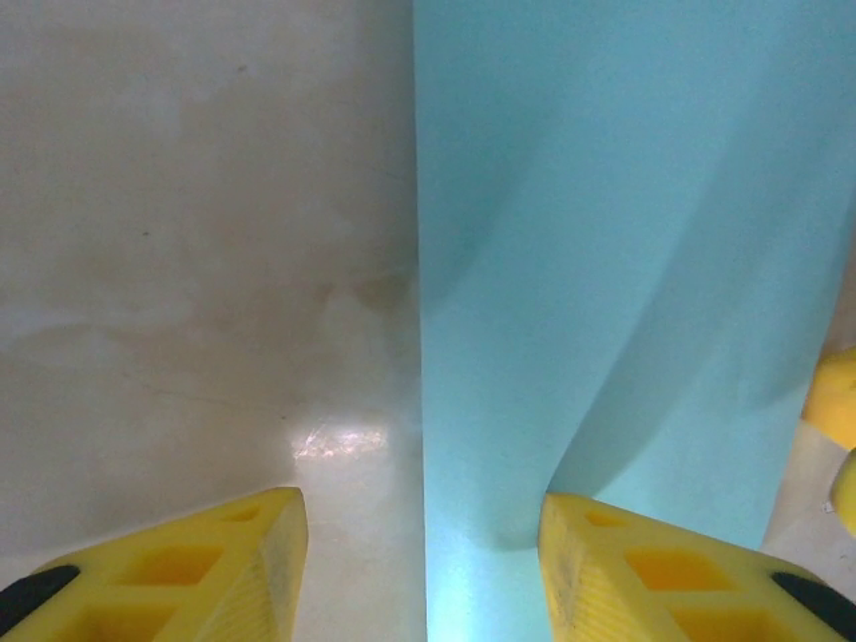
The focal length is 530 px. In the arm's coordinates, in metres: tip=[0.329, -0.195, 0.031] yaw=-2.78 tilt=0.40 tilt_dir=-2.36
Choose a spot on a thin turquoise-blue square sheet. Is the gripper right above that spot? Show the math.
Thin turquoise-blue square sheet: at (637, 166)
Where the gripper would land: (392, 466)
Error right in the image ≈ 0.048 m
Error up in the image ≈ 0.060 m
Image right, in the arm's axes = (cos(yaw), sin(yaw)) = (cos(-2.78), sin(-2.78)) = (-0.935, -0.354)
Image up, in the arm's axes = (-sin(yaw), cos(yaw)) = (0.354, -0.935)
Move = error right × image right + error up × image up = 0.048 × (-0.935, -0.354) + 0.060 × (0.354, -0.935) = (-0.024, -0.073) m
Target = tip + move = (0.329, -0.195) + (-0.024, -0.073) = (0.305, -0.268) m
Length of the move = √((-0.024)² + (-0.073)²) = 0.077 m
Lined up (within 0.02 m)? 0.077 ≥ 0.02, so no
